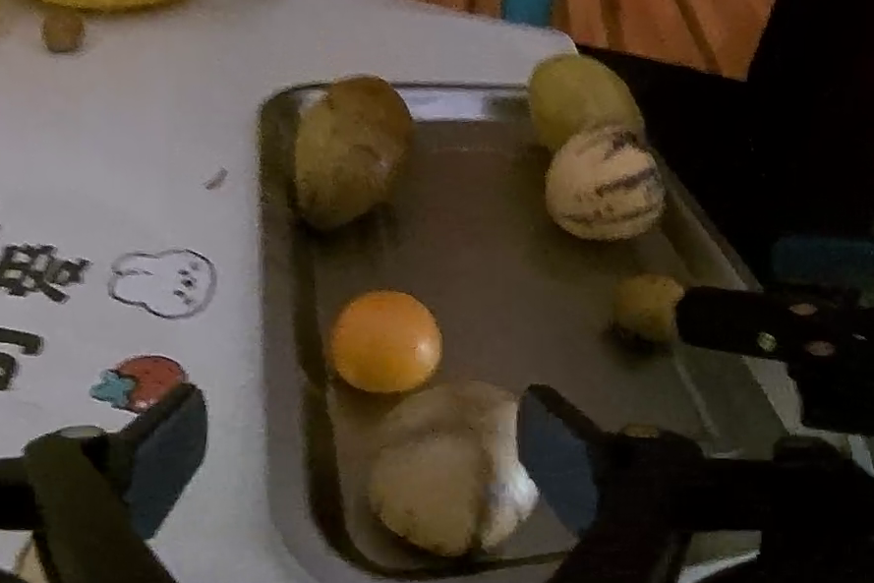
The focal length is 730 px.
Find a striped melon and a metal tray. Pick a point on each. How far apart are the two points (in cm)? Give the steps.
Striped melon: at (603, 181), depth ≈ 29.5 cm
Metal tray: at (521, 296), depth ≈ 29.2 cm
Difference across the image ≈ 6.0 cm
Depth difference = 29.5 - 29.2 = 0.3 cm
Distance = √(difference across the image² + depth difference²) = √(6.0² + 0.3²) = 6.0 cm
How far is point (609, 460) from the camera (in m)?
0.096
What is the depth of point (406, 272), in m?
0.297
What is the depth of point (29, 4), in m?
0.496
